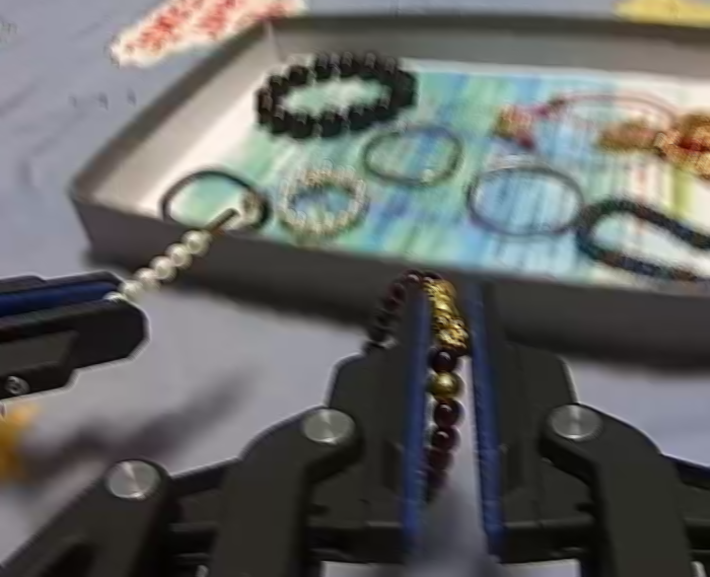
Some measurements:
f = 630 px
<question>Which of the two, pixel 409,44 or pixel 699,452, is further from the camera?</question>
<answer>Pixel 409,44</answer>
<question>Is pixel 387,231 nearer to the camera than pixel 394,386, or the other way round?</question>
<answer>Pixel 394,386</answer>
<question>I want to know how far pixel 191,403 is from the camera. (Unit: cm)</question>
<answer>Approximately 20.9 cm</answer>
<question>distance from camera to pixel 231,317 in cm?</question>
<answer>Approximately 23.5 cm</answer>
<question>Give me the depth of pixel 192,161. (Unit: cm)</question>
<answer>Approximately 31.8 cm</answer>
